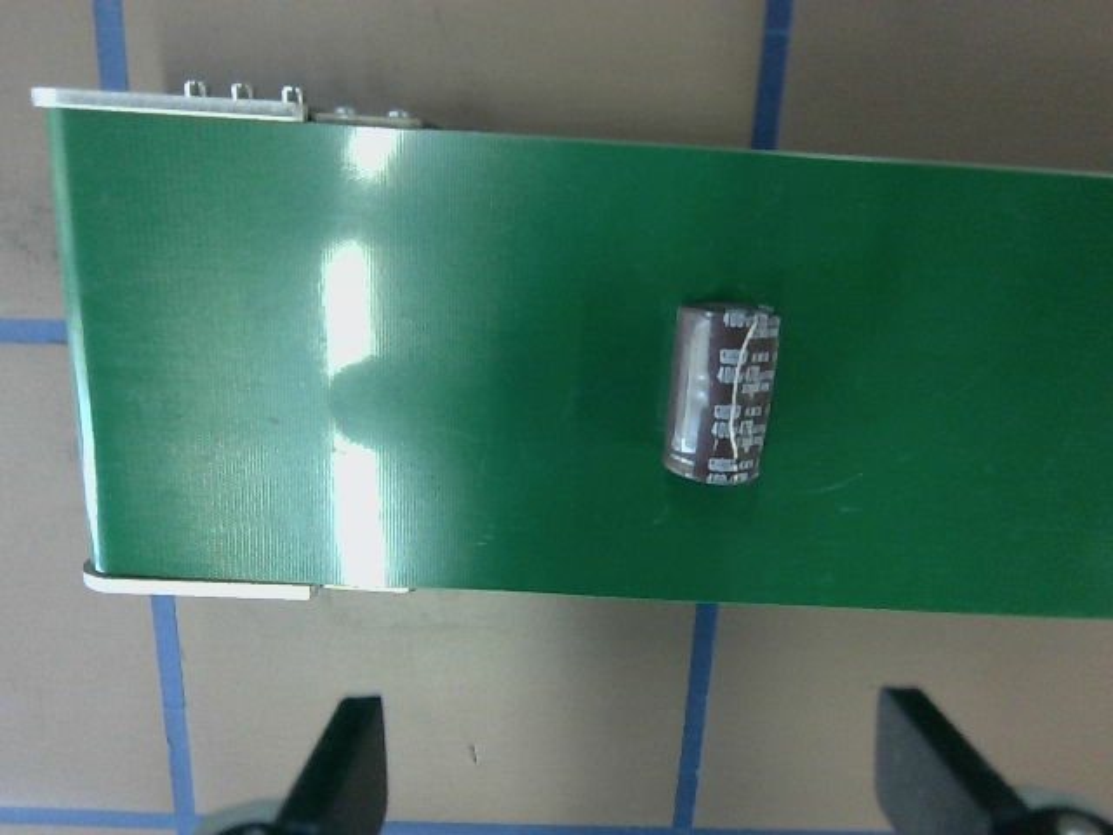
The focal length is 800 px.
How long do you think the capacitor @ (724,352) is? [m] 0.056 m
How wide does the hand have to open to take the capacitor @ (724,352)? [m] 0.031 m
